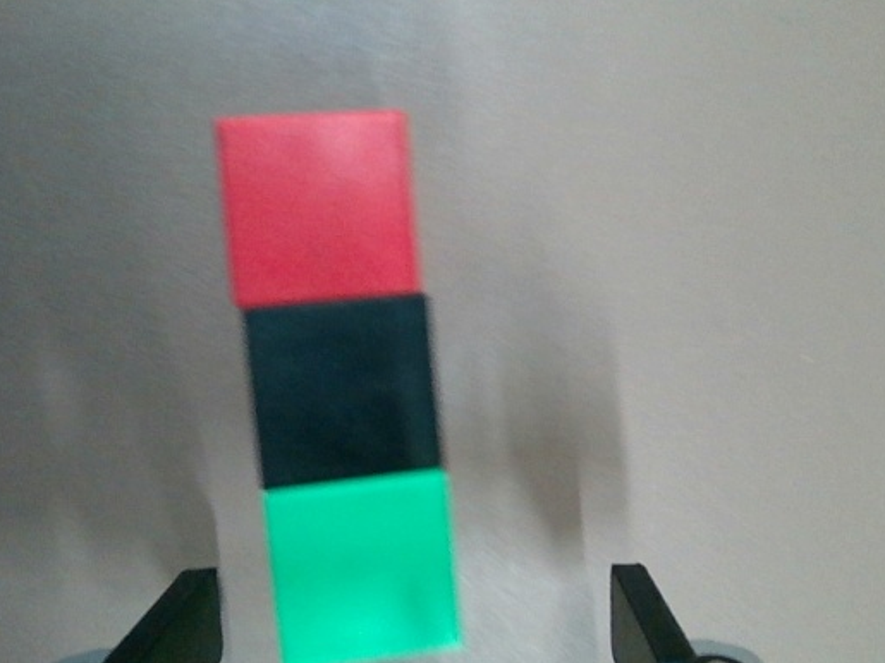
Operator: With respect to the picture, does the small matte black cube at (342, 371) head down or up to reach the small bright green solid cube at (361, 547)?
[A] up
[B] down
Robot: [B] down
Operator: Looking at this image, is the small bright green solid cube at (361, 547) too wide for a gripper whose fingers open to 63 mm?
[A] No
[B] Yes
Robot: [A] No
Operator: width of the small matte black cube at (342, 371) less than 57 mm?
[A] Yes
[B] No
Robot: [A] Yes
